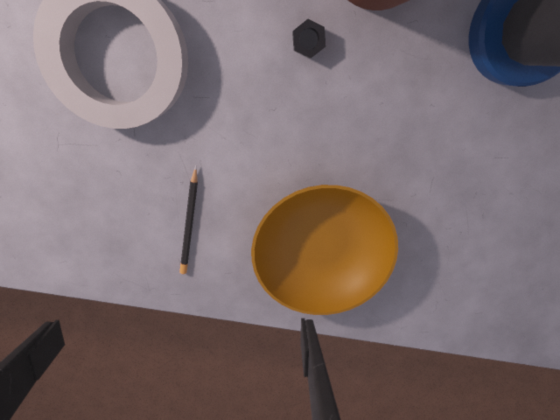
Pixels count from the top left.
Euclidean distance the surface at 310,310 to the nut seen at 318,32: 25.6 centimetres
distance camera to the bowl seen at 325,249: 38.6 centimetres
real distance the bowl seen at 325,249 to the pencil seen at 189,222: 14.0 centimetres
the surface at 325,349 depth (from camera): 152.4 centimetres
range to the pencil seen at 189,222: 36.8 centimetres
